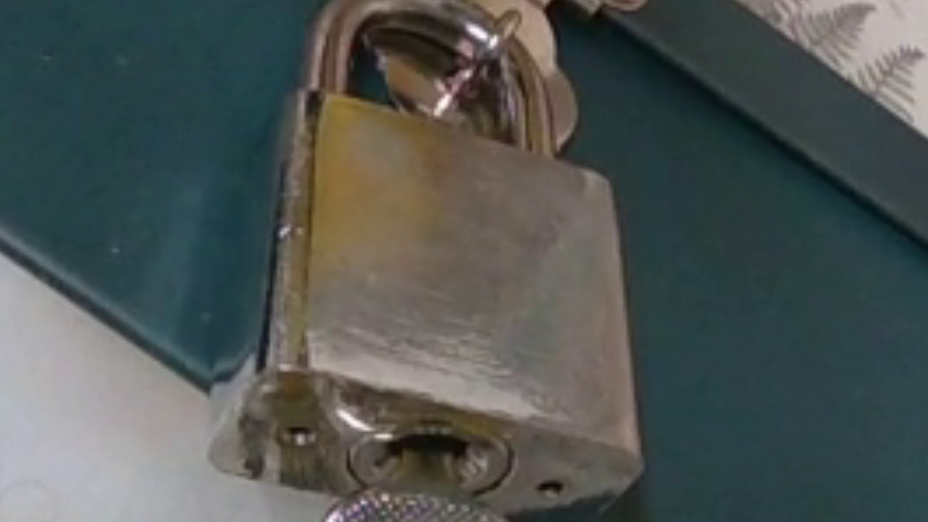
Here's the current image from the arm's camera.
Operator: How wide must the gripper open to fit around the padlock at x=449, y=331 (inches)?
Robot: 1.1 in
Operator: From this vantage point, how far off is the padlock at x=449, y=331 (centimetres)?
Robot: 9.5 cm
